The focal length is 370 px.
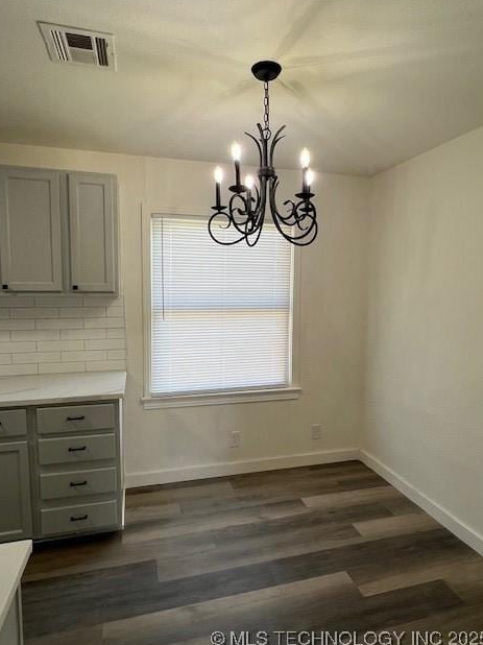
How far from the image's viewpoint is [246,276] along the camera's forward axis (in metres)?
3.12

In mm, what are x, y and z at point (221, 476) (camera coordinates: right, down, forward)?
(-168, 1310, 3174)

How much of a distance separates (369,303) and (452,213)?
1.09m

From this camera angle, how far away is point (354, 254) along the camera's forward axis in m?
3.36

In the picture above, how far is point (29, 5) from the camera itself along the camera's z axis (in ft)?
4.34

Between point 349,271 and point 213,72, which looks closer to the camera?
point 213,72

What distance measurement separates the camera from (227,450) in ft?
10.5

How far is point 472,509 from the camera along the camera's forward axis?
235 cm

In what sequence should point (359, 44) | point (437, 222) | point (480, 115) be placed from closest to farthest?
1. point (359, 44)
2. point (480, 115)
3. point (437, 222)

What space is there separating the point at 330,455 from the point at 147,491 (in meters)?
1.65

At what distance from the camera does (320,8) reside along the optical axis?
132 cm

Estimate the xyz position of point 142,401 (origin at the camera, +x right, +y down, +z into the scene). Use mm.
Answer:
(-790, 629, 2978)

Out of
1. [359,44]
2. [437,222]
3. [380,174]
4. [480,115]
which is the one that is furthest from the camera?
[380,174]

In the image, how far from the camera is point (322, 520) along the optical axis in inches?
102

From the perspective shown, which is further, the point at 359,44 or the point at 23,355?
the point at 23,355

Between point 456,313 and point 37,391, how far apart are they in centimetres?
274

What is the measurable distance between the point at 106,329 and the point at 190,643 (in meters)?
2.00

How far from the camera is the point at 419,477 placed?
9.14 ft

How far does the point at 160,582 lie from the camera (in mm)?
2027

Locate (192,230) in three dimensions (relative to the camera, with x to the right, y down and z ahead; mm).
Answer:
(-392, -738, 2984)

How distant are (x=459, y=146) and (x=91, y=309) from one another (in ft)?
9.13

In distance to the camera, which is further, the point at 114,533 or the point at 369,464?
the point at 369,464

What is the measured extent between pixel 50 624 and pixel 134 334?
1764mm
